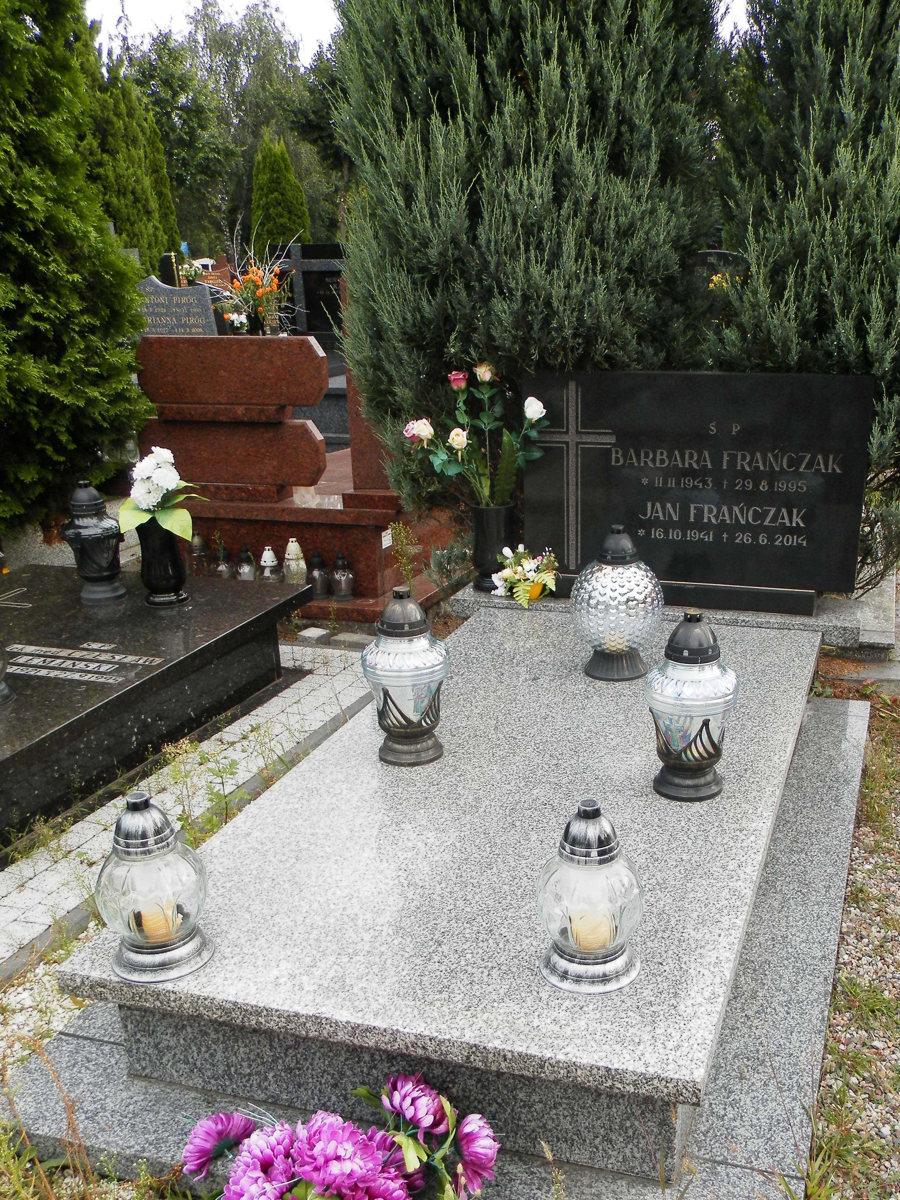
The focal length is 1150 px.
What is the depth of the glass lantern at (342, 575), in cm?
429.8
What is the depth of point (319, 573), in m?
4.27
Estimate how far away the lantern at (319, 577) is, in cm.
431.2
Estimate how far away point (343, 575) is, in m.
4.25
